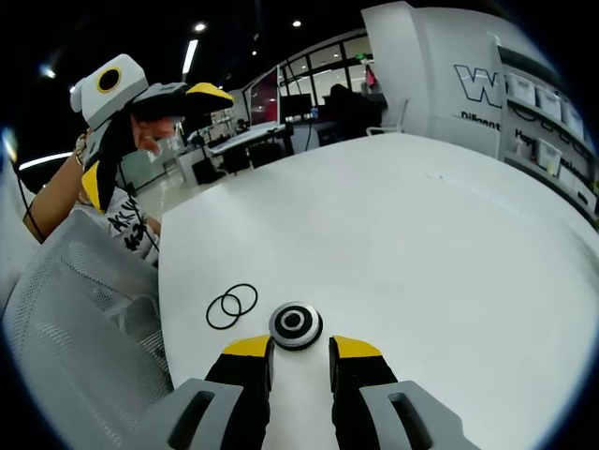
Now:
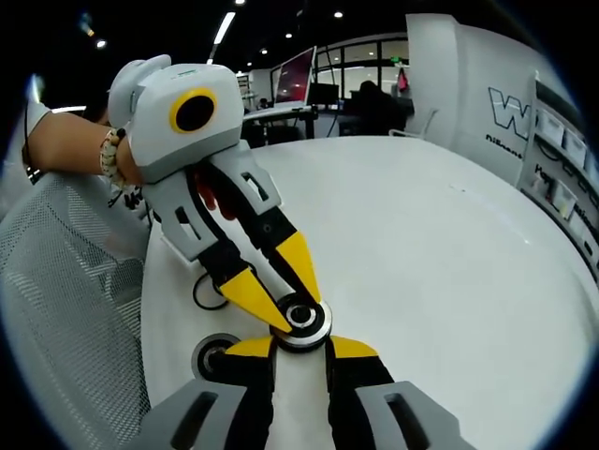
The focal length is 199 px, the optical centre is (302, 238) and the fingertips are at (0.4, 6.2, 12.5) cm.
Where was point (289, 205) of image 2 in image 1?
[278, 223]
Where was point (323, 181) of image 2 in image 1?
[305, 196]
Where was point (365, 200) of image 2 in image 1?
[345, 206]
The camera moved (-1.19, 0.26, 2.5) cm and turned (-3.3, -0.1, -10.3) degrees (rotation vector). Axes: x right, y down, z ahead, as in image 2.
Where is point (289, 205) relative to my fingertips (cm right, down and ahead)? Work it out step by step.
In image 1: (278, 223)
Lens distortion: small
Without the rotation = (278, 223) rotated by (3.3, 0.1, 10.3) degrees = (282, 207)
Disparity in x = 282 - 289 = -7 px, too small to triangulate
Estimated depth ≈ 26.7 cm
Right of the camera = (x - centre x) · depth / focal length = (289 - 302) · 26.7 / 199 = -1.7 cm
Down from the camera = (y - centre y) · depth / focal length = (205 - 238) · 26.7 / 199 = -4.4 cm
Offset = (right, down, depth) - fingertips = (-1.7, -4.4, 26.7) - (0.4, 6.2, 12.5) = (-2.1, -10.6, 14.2) cm
Between the fingers? no
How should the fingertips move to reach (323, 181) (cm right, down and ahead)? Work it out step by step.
In image 1: (305, 196)
Lens distortion: small
Without the rotation = (305, 196) rotated by (3.3, 0.1, 10.3) degrees = (314, 185)
Disparity in x = 314 - 323 = -9 px, too small to triangulate
Estimated depth ≈ 32.9 cm
Right of the camera ≈ 3.6 cm
Down from the camera ≈ -9.8 cm
Offset = (right, down, depth) - fingertips = (3.6, -9.8, 32.9) - (0.4, 6.2, 12.5) = (3.2, -16.0, 20.4) cm
Between the fingers? no
